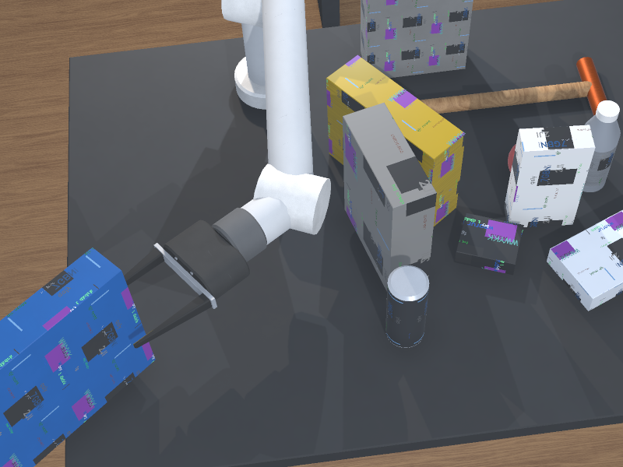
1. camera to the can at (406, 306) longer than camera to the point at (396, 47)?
No.
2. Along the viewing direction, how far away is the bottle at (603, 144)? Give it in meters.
~1.48 meters.
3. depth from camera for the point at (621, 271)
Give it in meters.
~1.45 meters.
